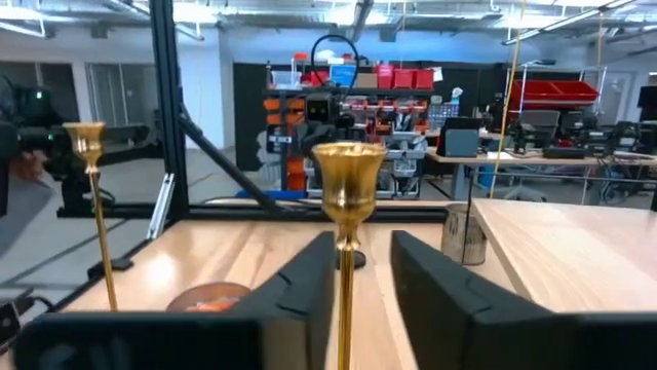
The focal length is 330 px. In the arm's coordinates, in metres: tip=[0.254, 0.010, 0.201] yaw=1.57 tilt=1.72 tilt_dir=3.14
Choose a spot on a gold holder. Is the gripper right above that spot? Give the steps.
Gold holder: pixel (350, 160)
Spot straight below the gripper: (361, 242)
Gap right in the image ≈ -0.004 m
Gap up in the image ≈ -0.007 m (as if seen from straight overhead; perspective puts the point's pixel above the landing spot)
Image right, in the arm's axes = (cos(yaw), sin(yaw)) = (cos(1.57), sin(1.57)) = (0.001, 1.000)
Image up, in the arm's axes = (-sin(yaw), cos(yaw)) = (-1.000, 0.001)
Move = gap right * image right + gap up * image up = -0.004 * (0.001, 1.000) + (-0.007) * (-1.000, 0.001) = (0.007, -0.004) m
Target = tip + move = (0.254, 0.010) + (0.007, -0.004) = (0.261, 0.006) m
Distance to move = sqrt(0.007^2 + (-0.004)^2) = 0.008 m
Lined up (within 0.02 m)? 0.008 < 0.02, so yes
